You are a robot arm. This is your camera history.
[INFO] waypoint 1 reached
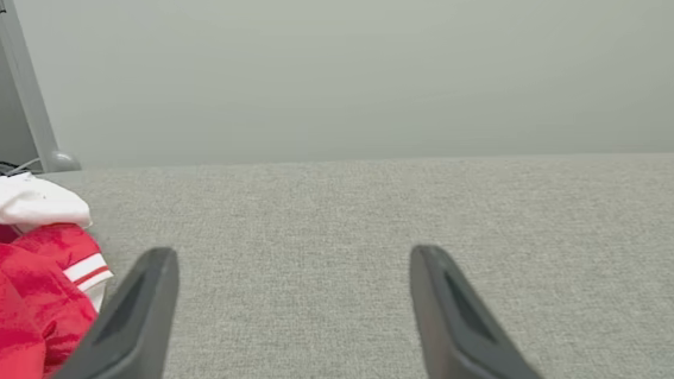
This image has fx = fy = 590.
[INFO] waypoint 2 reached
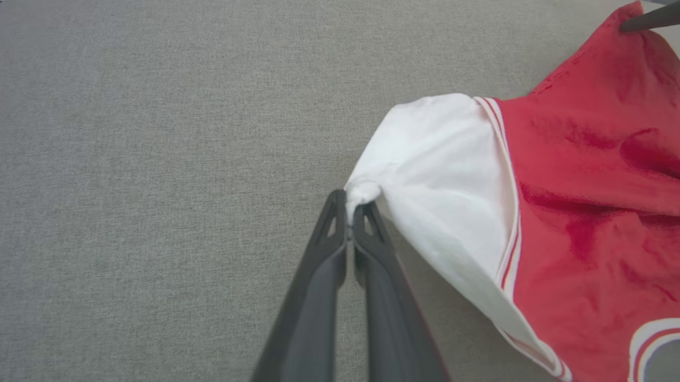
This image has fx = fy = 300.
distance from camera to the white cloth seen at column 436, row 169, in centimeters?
15.0 cm
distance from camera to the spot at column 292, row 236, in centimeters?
20.1 cm
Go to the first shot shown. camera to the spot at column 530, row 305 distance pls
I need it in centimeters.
31.4 cm
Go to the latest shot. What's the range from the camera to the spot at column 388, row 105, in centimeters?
25.1 cm
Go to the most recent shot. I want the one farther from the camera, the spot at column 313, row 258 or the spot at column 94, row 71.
the spot at column 94, row 71
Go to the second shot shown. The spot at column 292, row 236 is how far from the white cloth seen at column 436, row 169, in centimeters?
10.4 cm
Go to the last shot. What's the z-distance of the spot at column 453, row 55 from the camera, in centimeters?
28.8 cm
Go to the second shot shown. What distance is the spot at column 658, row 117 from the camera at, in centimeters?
27.6 cm
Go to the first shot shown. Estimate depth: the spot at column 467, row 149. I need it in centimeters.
72.2 cm
